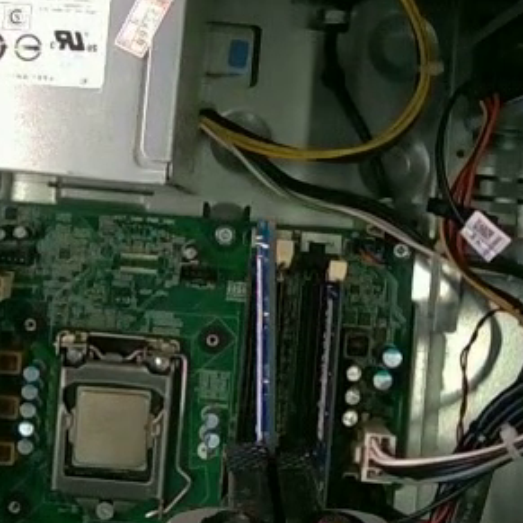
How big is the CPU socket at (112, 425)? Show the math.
True size ≈ 6.4 cm
Edge pixels: (106, 498), (120, 339)
Size in the image = √((120 - 106)² + (498 - 339)²) = 160 px
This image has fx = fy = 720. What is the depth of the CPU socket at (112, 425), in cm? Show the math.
Depth = focal length × true size / size in the image = 720 × 6.4 / 160 = 28.8 cm
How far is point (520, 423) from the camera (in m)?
0.232
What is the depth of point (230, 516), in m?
0.112
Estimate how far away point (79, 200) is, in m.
0.294
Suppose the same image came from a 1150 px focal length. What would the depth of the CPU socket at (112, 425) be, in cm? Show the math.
Depth = focal length × true size / size in the image = 1150 × 6.4 / 160 = 46.0 cm
